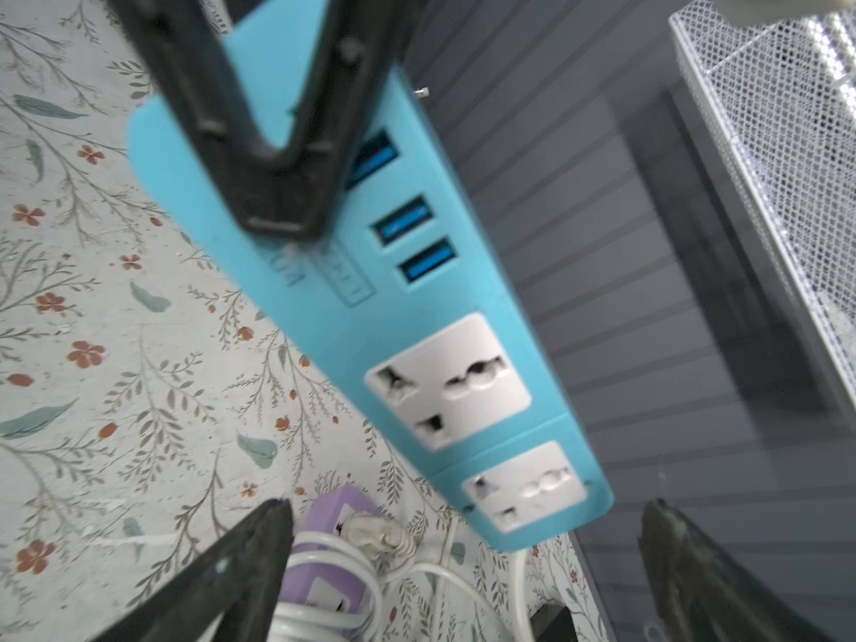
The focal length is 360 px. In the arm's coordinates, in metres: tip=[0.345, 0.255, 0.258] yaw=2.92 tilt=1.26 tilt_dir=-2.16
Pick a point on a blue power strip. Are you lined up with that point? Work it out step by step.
Blue power strip: pixel (402, 270)
Spot straight below the gripper: (185, 562)
Offset right in the picture ~ -0.048 m, after correcting for the viewing angle (in raw pixels, the point is right of the landing spot)
Offset up in the picture ~ 0.035 m
Picture right, in the arm's axes = (cos(yaw), sin(yaw)) = (cos(2.92), sin(2.92)) = (-0.976, 0.220)
Picture up, in the arm's axes = (-sin(yaw), cos(yaw)) = (-0.220, -0.976)
Move = offset right * picture right + offset up * picture up = -0.048 * (-0.976, 0.220) + 0.035 * (-0.220, -0.976) = (0.039, -0.045) m
New position = tip + move = (0.345, 0.255) + (0.039, -0.045) = (0.384, 0.210) m
Distance to move = sqrt(0.039**2 + (-0.045)**2) = 0.060 m
Lined up (within 0.02 m)? 0.060 >= 0.02, so no
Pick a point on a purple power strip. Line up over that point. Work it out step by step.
Purple power strip: pixel (320, 585)
Spot straight below the gripper: (185, 562)
Offset right in the picture ~ 0.068 m
Offset up in the picture ~ -0.009 m
Picture right, in the arm's axes = (cos(yaw), sin(yaw)) = (cos(2.92), sin(2.92)) = (-0.976, 0.220)
Picture up, in the arm's axes = (-sin(yaw), cos(yaw)) = (-0.220, -0.976)
Move = offset right * picture right + offset up * picture up = 0.068 * (-0.976, 0.220) + (-0.009) * (-0.220, -0.976) = (-0.064, 0.024) m
New position = tip + move = (0.345, 0.255) + (-0.064, 0.024) = (0.281, 0.279) m
Distance to move = sqrt((-0.064)**2 + 0.024**2) = 0.068 m
Lined up before the move (within 0.02 m)? 0.068 >= 0.02, so no
